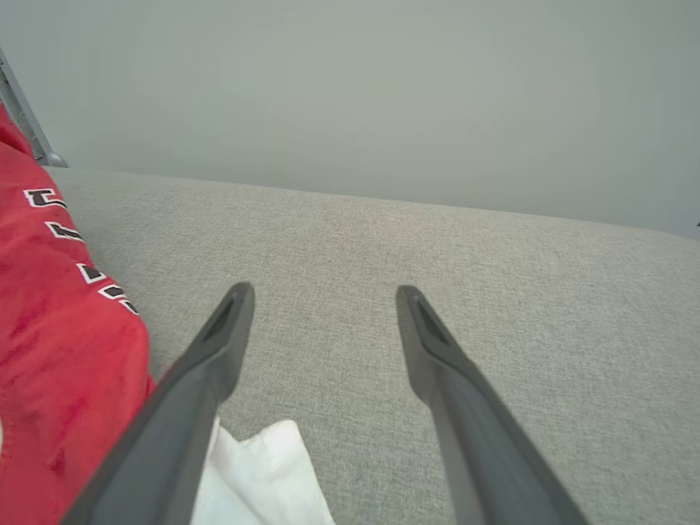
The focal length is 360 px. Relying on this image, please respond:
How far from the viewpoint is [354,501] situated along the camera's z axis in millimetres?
159

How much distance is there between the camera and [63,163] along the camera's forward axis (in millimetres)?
693

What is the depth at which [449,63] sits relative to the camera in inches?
17.34

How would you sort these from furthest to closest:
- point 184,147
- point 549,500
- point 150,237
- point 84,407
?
point 184,147 > point 150,237 > point 84,407 > point 549,500

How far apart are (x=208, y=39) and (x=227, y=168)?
198mm

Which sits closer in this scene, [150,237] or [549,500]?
[549,500]

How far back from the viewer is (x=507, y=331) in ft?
0.783

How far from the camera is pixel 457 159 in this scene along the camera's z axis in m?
0.515

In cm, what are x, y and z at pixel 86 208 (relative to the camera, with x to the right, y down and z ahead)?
(-25.6, -5.2, 32.1)

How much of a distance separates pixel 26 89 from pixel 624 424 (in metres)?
0.947

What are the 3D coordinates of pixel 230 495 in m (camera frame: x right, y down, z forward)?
(-0.047, 0.091, 0.135)

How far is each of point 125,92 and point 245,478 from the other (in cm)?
64.6

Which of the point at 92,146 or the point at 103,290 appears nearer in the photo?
the point at 103,290

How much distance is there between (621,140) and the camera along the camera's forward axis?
18.06 inches

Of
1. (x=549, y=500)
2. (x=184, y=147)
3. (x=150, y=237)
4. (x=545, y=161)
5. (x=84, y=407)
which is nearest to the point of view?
(x=549, y=500)

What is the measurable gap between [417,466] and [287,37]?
49.4 cm

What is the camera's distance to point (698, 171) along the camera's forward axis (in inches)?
18.27

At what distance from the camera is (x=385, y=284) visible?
0.264 m

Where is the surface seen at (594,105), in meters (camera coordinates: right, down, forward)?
(0.286, -0.184, 0.440)

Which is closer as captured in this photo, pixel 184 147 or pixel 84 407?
pixel 84 407

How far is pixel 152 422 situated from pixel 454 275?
0.807 feet

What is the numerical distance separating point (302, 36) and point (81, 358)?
0.451m

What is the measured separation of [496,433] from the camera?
0.217ft
